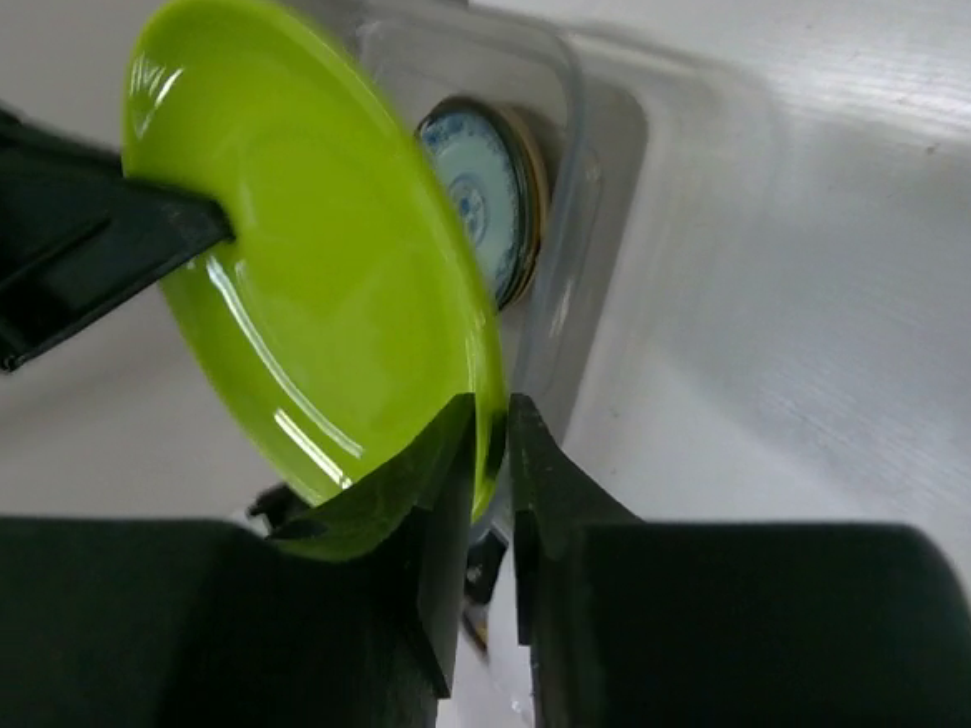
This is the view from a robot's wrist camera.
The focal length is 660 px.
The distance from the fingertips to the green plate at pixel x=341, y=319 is 6.7 centimetres.
